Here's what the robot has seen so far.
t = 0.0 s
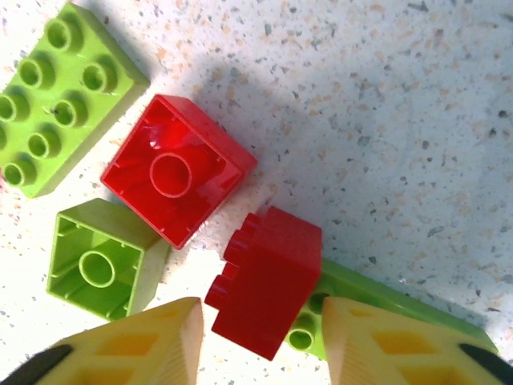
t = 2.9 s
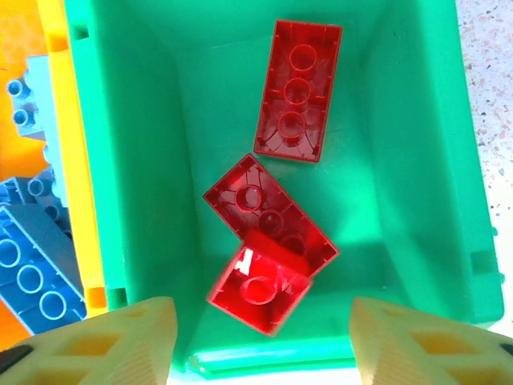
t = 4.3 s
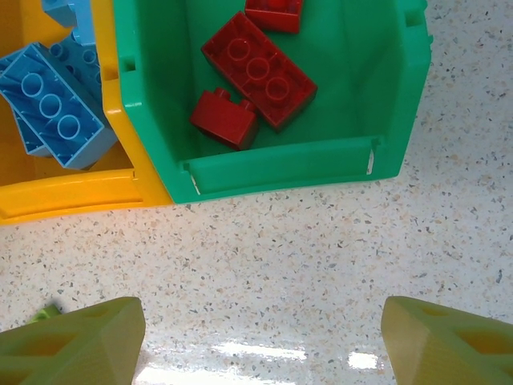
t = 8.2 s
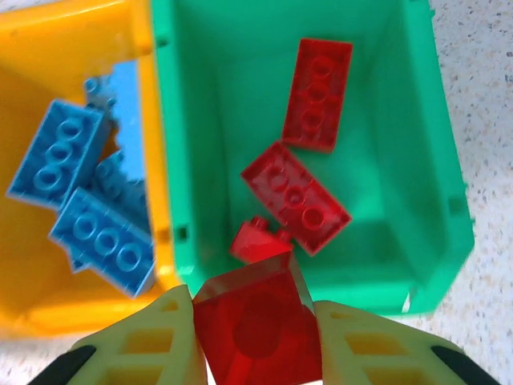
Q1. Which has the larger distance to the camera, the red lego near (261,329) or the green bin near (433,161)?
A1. The green bin.

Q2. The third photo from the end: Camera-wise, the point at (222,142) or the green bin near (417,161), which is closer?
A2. The green bin near (417,161).

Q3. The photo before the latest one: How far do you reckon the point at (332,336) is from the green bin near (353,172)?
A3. 4.1 inches.

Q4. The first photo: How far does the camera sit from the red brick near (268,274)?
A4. 3.1 inches.

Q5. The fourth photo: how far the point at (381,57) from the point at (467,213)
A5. 3.7 inches.

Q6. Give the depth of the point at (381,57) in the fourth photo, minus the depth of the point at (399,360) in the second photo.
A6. 4.0 inches.

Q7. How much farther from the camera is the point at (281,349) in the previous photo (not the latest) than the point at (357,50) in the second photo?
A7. 1.5 inches.

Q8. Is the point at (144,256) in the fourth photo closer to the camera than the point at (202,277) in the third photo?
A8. Yes.

